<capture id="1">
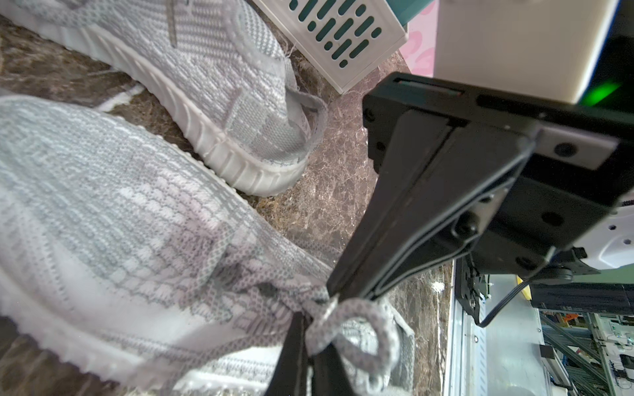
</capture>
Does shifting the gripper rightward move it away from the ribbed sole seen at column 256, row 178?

Yes

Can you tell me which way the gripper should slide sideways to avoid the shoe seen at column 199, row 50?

Right

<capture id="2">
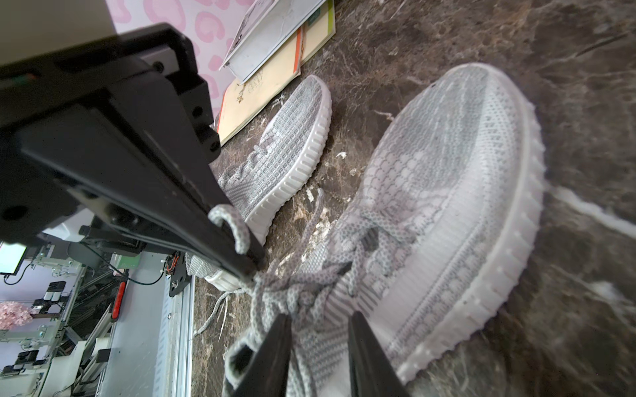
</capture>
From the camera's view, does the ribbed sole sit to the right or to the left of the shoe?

Right

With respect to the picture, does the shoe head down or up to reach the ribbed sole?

Down

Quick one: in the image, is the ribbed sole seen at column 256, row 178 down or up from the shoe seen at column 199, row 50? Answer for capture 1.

Down

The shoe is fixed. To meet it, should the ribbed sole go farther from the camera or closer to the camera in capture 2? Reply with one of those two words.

Farther

